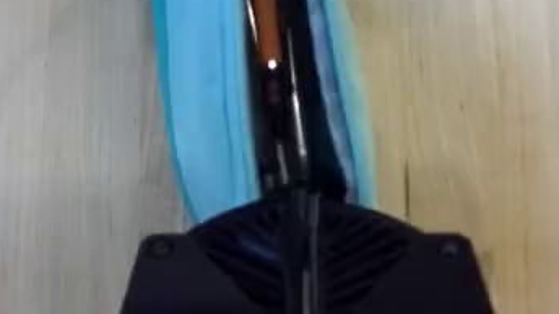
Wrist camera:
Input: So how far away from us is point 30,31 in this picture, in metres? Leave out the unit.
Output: 0.296
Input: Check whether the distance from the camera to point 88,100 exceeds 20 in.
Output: no
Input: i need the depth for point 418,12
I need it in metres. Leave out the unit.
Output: 0.329
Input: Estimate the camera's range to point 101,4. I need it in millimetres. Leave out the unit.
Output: 304
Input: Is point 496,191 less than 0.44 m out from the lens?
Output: yes
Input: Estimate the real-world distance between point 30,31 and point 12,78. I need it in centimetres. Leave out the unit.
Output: 2.5
